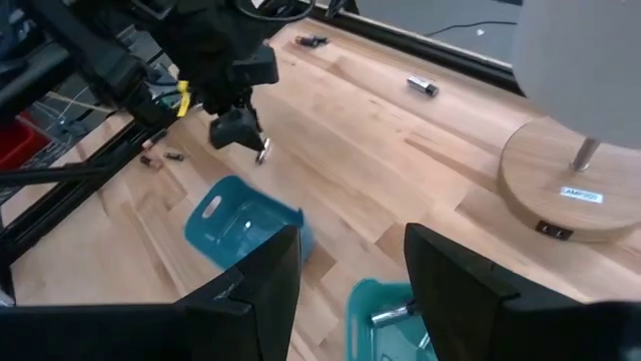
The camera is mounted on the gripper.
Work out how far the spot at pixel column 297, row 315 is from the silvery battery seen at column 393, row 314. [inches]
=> 4.3 inches or so.
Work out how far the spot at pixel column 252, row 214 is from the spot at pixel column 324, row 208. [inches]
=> 4.1 inches or so.
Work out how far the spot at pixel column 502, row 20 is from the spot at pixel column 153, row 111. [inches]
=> 71.0 inches or so.
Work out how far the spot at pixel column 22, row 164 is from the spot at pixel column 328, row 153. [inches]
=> 91.0 inches or so.
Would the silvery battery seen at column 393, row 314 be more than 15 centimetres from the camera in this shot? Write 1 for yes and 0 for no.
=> 1
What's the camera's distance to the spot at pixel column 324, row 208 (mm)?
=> 431 millimetres from the camera.
